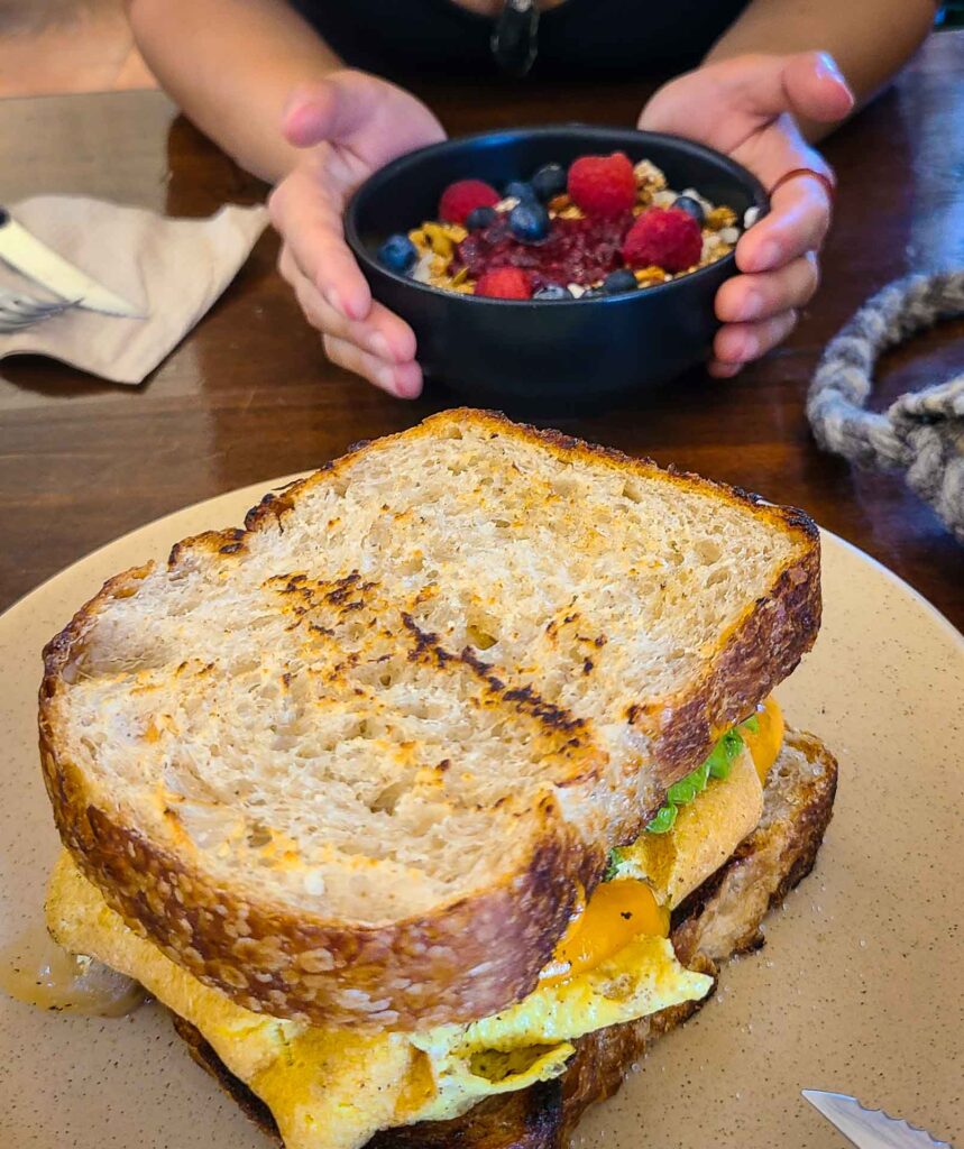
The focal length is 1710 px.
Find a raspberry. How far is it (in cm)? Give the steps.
Location: (663, 240)
Endpoints: (623, 244), (703, 237)
Span in the image = sqrt((703 - 623)**2 + (244 - 237)**2) = 80 px
Actual span ~ 2.3 cm
Distance from the camera = focal length * actual span / span in the image = 1710 * 2.3 / 80 = 49.2 cm
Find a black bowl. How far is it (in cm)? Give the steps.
Location: (556, 328)
Endpoints: (355, 255), (710, 296)
Span in the image = sqrt((710 - 355)**2 + (296 - 255)**2) = 357 px
Actual span ~ 10.3 cm
Distance from the camera = focal length * actual span / span in the image = 1710 * 10.3 / 357 = 49.3 cm
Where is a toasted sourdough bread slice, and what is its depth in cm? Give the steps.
Location: (414, 709)
Endpoints: (86, 870), (805, 520)
Span in the image = sqrt((805 - 86)**2 + (870 - 520)**2) = 800 px
Actual span ~ 16.8 cm
Distance from the camera = focal length * actual span / span in the image = 1710 * 16.8 / 800 = 35.9 cm
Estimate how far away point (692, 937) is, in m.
0.370
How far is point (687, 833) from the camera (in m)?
0.370
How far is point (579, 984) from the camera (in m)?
0.349
